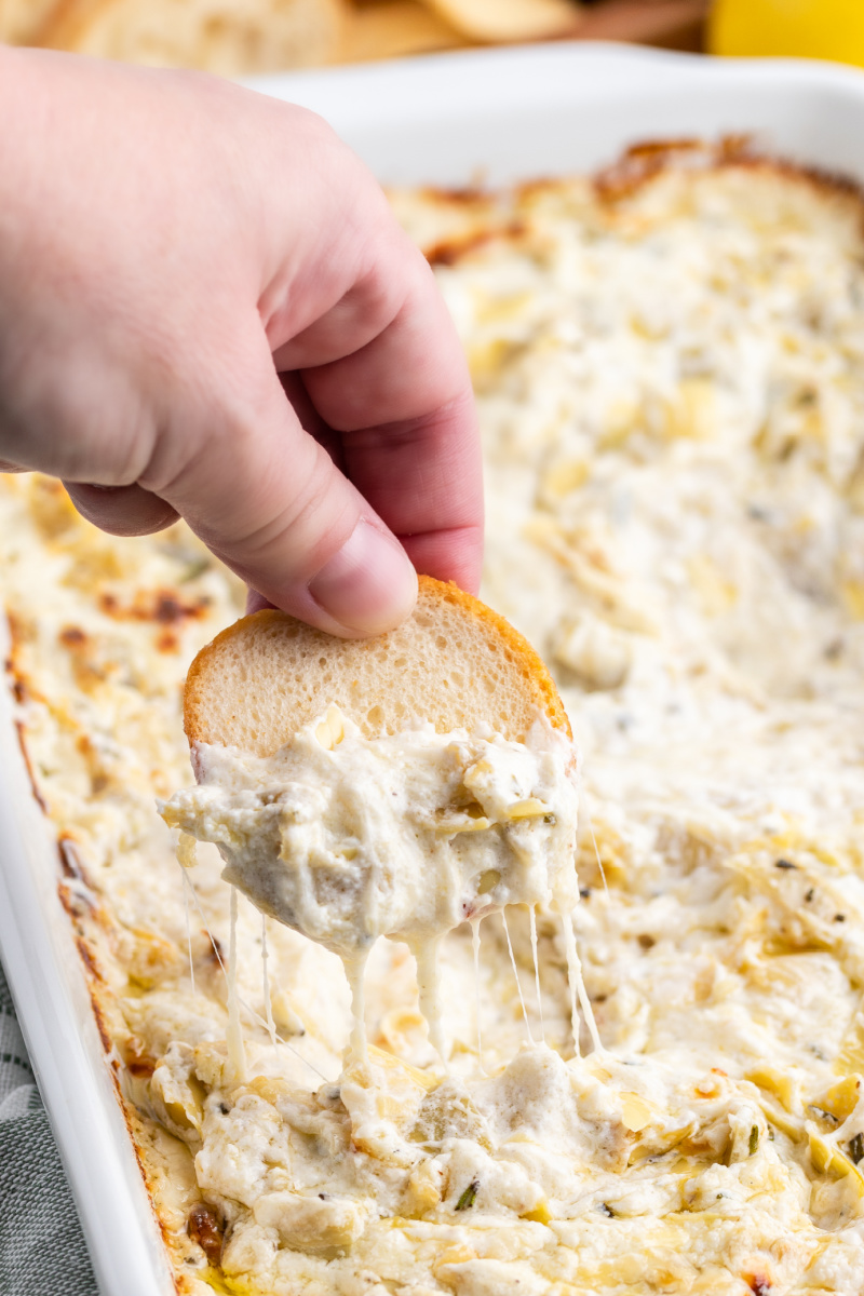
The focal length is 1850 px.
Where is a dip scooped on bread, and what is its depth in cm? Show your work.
Pixel: (383, 777)
Opposite edges: (189, 726), (574, 831)
Span in the image = √((574 − 189)² + (831 − 726)²) = 399 px
Physical span ≈ 5.6 cm
Depth = focal length × physical span ÷ span in the image = 1850 × 5.6 ÷ 399 = 26.0 cm
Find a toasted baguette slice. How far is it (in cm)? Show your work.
Pixel: (370, 675)
Opposite edges: (187, 688), (544, 667)
Span in the image = √((544 − 187)² + (688 − 667)²) = 358 px
Physical span ≈ 5.4 cm
Depth = focal length × physical span ÷ span in the image = 1850 × 5.4 ÷ 358 = 27.9 cm
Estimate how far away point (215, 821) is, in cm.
25.4
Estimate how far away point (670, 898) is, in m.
0.31
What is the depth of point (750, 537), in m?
0.39
